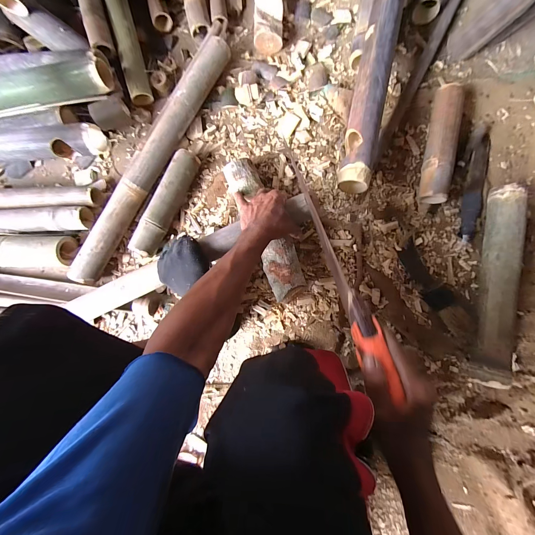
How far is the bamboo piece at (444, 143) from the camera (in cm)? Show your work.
Endpoints: (452, 82), (431, 204)
True size ~ 28.0 cm
Size in pixels = sqrt((452 - 431)**2 + (204 - 82)**2) = 124 px
Focal length ~ 250 px
Depth = focal length * true size / size in pixels = 250 * 28.0 / 124 = 56.5 cm
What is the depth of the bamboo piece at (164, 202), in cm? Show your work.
Endpoints: (193, 152), (138, 255)
True size ~ 27.8 cm
Size in pixels = sqrt((193 - 138)**2 + (255 - 152)**2) = 117 px
Depth = focal length * true size / size in pixels = 250 * 27.8 / 117 = 59.4 cm
